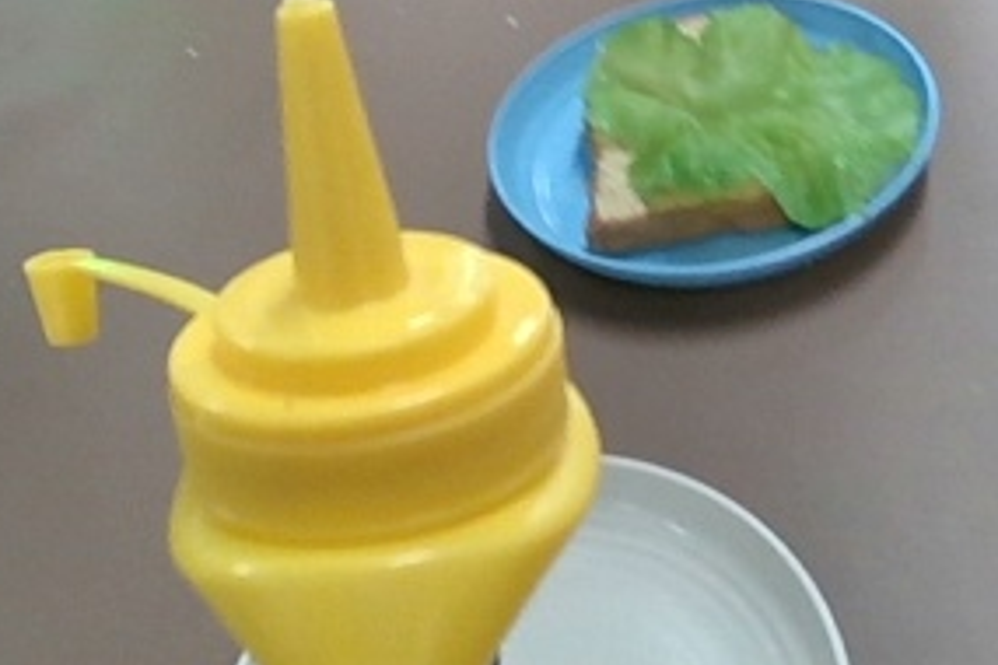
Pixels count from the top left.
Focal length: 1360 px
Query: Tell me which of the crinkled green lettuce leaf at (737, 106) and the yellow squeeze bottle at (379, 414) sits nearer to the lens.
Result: The yellow squeeze bottle, I think.
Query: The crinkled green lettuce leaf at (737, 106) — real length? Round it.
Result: That's around 15 cm.
